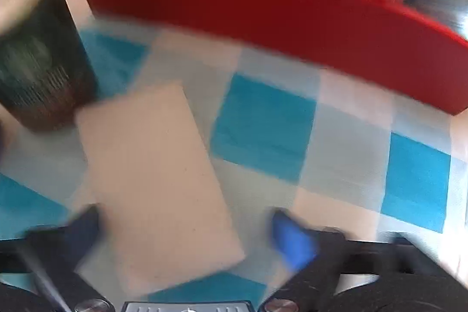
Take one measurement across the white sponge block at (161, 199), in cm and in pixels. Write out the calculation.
Real size ~ 9.1 cm
Opposite edges: (130, 94), (186, 281)
Size in pixels = sqrt((186 - 130)**2 + (281 - 94)**2) = 195 px
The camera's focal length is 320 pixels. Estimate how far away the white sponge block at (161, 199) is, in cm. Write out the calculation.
Depth = focal length * real size / size in pixels = 320 * 9.1 / 195 = 14.9 cm
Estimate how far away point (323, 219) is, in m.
0.158
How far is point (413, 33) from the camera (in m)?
0.134
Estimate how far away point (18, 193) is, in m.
0.162
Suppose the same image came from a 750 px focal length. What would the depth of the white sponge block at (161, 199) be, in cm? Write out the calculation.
Depth = focal length * real size / size in pixels = 750 * 9.1 / 195 = 35.0 cm
